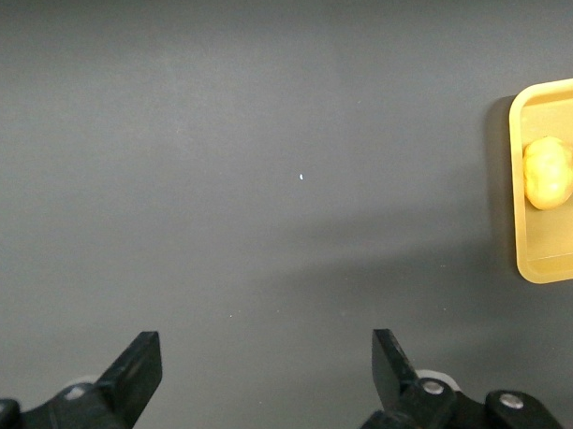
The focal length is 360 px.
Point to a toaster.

not in view

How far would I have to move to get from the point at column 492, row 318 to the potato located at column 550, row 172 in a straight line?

219 millimetres

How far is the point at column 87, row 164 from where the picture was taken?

472 millimetres

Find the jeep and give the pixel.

jeep not visible

